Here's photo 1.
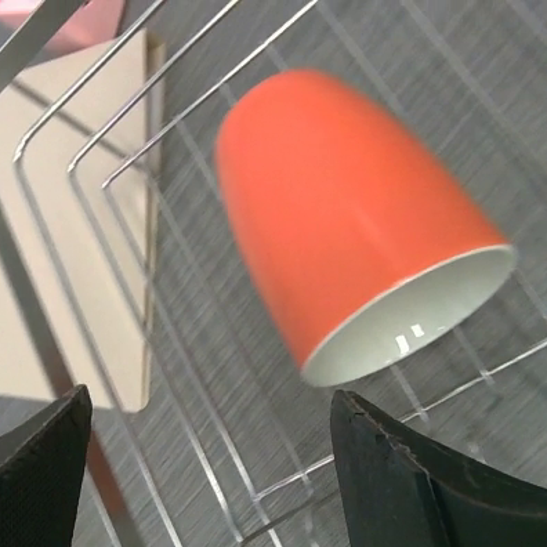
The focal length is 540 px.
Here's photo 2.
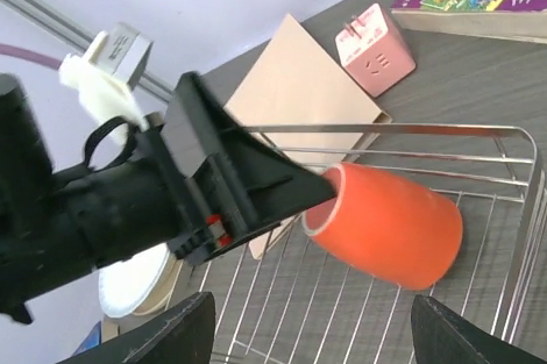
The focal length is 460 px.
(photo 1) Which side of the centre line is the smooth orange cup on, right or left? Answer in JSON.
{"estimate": "right"}
